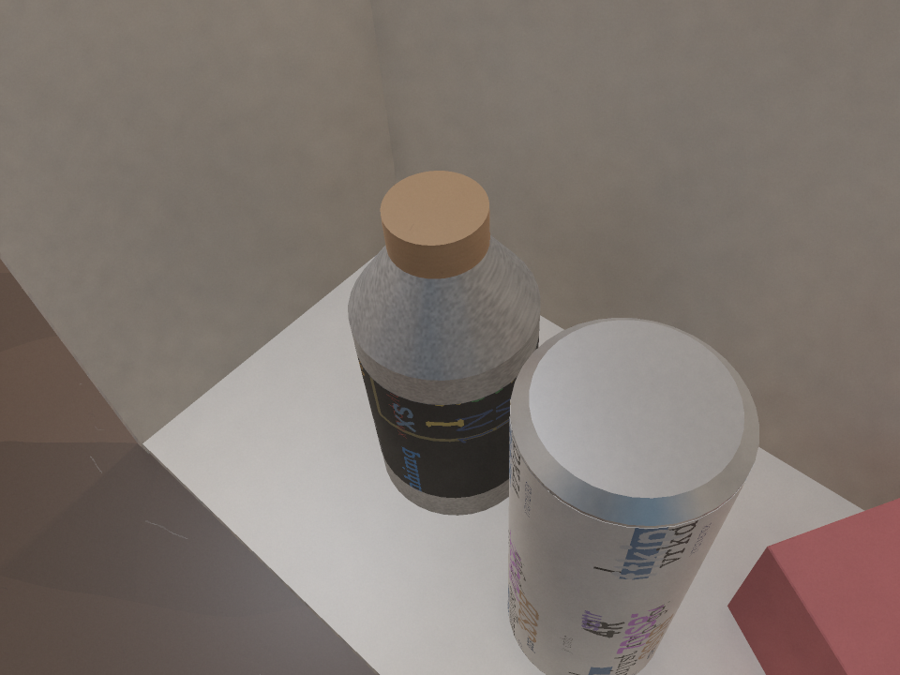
### Between pixel (667,184) and the can at (618,487), which is nearer the lens?
can at (618,487)

### I need to know if the bottle at (443,342) is closer than 9.8 centimeters to the camera.
No

### Please compare pixel (894,660) and pixel (687,156) and say which is nearer to the camera.
pixel (894,660)

### Determine whether pixel (347,367) is located at a distance greater than 60 centimeters from the camera.
No

### Which is nearer to the camera, would you say: pixel (830,1) or pixel (359,591)?
pixel (830,1)

